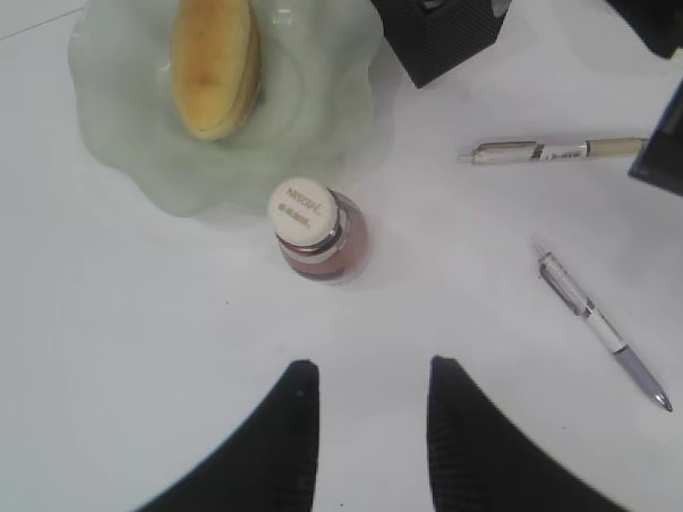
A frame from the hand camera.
jaw tips to the plate @ column 135, row 146 forward along the tool axis: 299 millimetres.
pre-approach gripper alignment for the plate @ column 135, row 146: Left 167 millimetres, then up 0 millimetres.
